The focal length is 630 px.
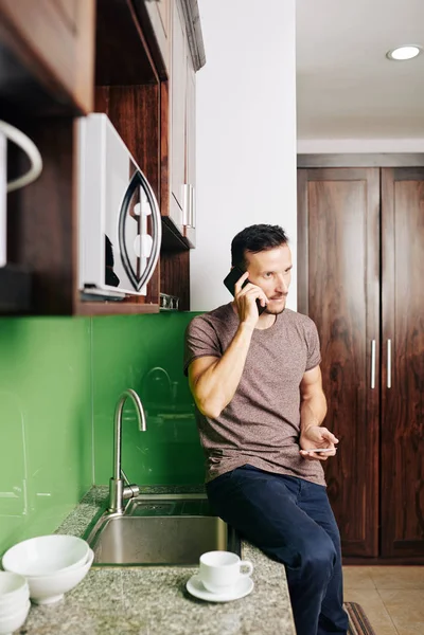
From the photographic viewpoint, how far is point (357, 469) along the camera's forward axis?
3.66 meters

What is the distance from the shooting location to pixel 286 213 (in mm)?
2303

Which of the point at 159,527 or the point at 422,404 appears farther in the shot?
the point at 422,404

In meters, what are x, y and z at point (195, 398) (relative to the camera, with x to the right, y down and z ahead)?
(-0.05, 0.24, 1.82)

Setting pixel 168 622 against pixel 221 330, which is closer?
pixel 168 622

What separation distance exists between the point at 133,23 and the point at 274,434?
126 cm

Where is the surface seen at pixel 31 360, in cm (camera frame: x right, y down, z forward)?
(-46, 11, 160)

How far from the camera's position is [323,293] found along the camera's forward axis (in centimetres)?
368

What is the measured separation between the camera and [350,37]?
8.54ft

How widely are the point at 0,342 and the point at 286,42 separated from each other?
159 cm

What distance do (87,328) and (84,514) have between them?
647mm

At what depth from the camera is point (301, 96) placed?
3268 millimetres

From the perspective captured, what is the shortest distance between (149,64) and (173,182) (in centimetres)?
34

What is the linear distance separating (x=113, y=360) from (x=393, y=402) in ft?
6.57

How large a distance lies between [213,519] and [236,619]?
30.8 inches

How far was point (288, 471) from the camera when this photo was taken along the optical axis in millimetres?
1947

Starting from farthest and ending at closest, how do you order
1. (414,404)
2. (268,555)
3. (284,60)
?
1. (414,404)
2. (284,60)
3. (268,555)

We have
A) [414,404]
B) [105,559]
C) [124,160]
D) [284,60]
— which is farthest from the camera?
[414,404]

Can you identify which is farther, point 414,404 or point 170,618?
point 414,404

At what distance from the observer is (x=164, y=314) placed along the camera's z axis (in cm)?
232

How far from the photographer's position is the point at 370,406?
3.66 metres

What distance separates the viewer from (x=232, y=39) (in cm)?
231

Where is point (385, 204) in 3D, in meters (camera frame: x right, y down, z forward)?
(1.02, -0.66, 3.69)
